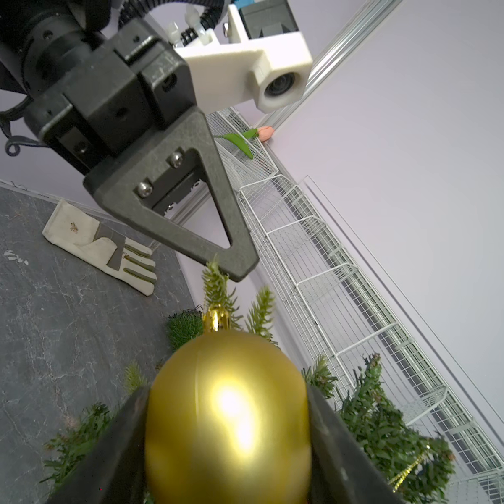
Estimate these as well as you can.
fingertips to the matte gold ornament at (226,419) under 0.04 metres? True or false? true
